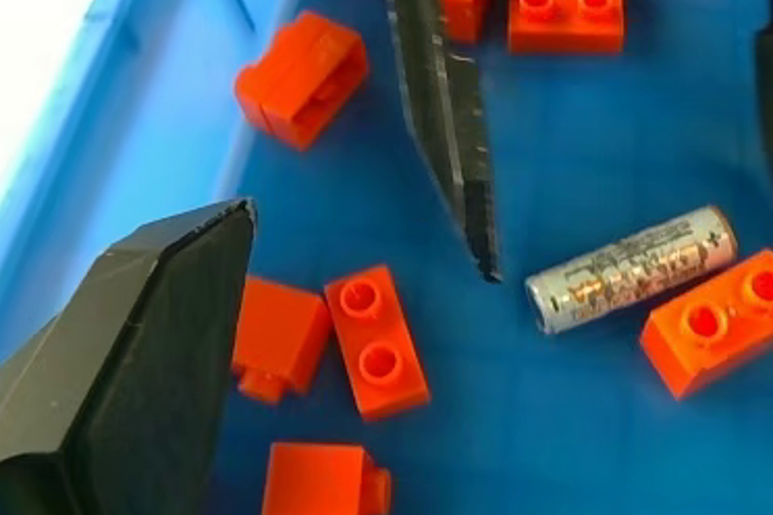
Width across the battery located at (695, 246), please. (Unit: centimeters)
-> 1.3 centimeters
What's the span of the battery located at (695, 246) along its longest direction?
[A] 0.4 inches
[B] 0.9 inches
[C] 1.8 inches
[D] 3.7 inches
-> [C]
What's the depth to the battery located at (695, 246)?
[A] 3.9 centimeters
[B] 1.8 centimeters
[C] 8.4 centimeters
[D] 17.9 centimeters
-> [D]
